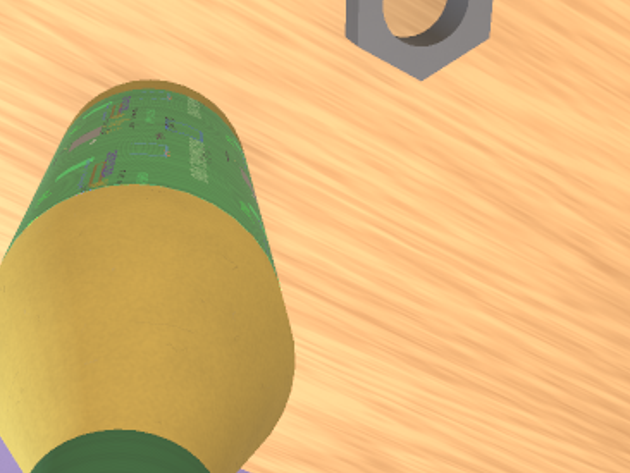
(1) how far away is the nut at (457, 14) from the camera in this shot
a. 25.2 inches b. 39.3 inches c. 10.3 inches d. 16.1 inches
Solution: c
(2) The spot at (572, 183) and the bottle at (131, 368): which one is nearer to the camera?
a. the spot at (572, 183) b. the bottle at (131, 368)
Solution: b
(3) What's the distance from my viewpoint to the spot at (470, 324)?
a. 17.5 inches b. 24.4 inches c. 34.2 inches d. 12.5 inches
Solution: d
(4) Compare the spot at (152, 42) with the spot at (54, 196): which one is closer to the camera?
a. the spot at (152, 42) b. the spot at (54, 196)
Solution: b
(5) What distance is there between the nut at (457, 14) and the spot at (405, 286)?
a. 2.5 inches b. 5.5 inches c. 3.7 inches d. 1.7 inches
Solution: c
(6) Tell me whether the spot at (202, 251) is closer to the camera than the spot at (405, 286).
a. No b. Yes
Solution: b
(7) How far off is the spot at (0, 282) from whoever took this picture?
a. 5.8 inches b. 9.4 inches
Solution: a
